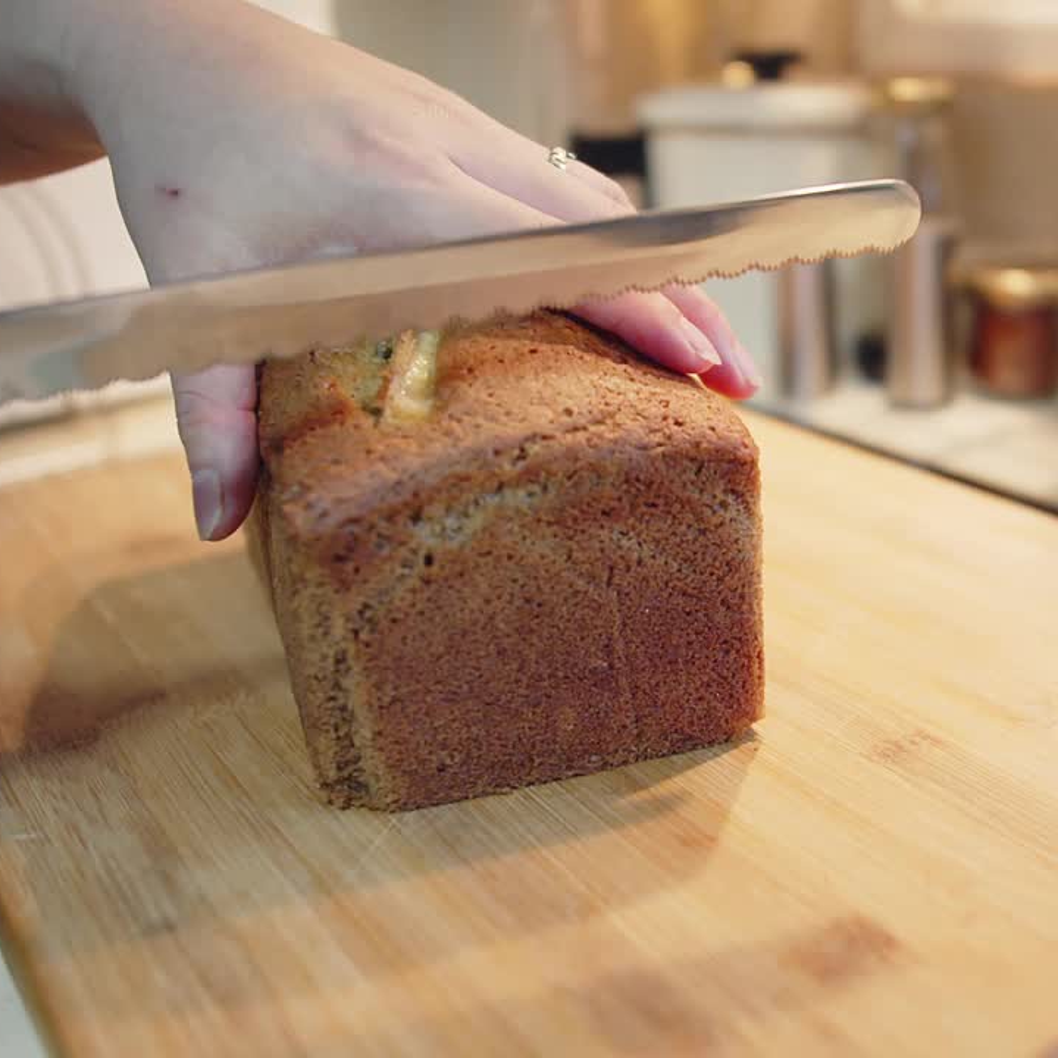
The true length of the metal canister at (923, 252), not its pixel size, is 162 mm.
